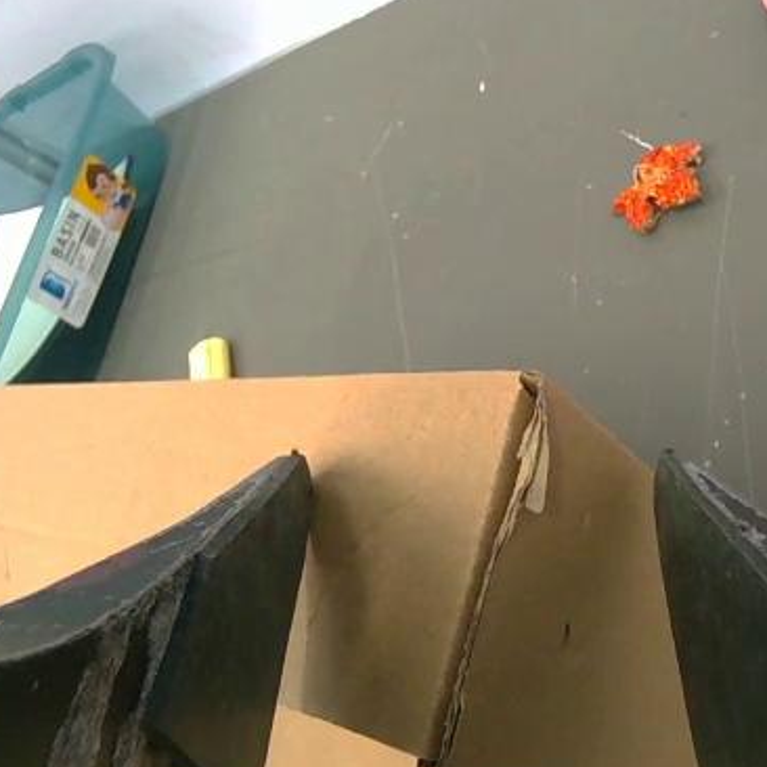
Prompt: Euclidean distance, fingertips → the box at column 480, row 629, in centimetres? Just the number.
Response: 3.3

